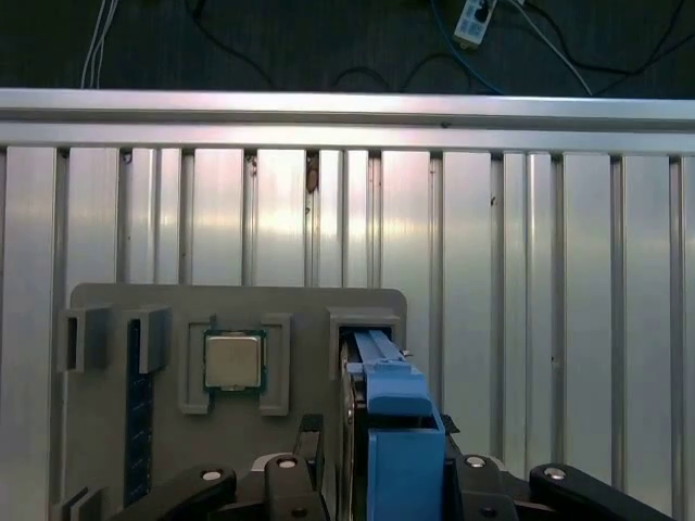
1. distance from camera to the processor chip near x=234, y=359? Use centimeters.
About 25.1 centimeters.
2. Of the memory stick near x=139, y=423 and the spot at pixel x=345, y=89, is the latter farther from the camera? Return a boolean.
True
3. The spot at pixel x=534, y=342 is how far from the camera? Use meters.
About 0.278 meters.
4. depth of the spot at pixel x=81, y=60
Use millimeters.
About 1122 millimeters.
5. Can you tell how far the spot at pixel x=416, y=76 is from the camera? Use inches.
About 44.5 inches.
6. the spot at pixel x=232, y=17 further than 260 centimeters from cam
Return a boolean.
False
